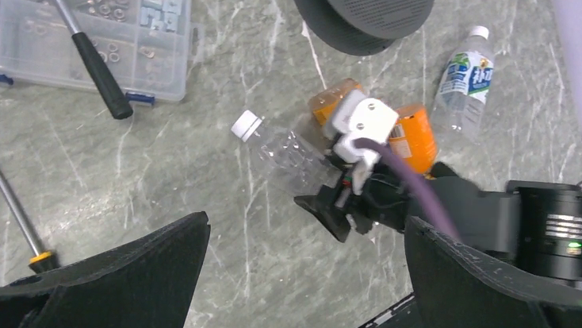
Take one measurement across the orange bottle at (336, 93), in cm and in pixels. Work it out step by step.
Real span ~ 6.4 cm
Endpoints: (314, 115), (351, 79)
Span in pixels = sqrt((351 - 314)**2 + (115 - 79)**2) = 52 px
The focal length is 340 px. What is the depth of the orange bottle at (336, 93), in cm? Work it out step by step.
Depth = focal length * real span / span in pixels = 340 * 6.4 / 52 = 41.8 cm
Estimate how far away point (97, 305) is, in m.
0.076
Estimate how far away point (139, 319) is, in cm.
9.4
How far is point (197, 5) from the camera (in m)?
0.403
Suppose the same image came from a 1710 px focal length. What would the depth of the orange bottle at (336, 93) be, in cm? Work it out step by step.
Depth = focal length * real span / span in pixels = 1710 * 6.4 / 52 = 210.5 cm
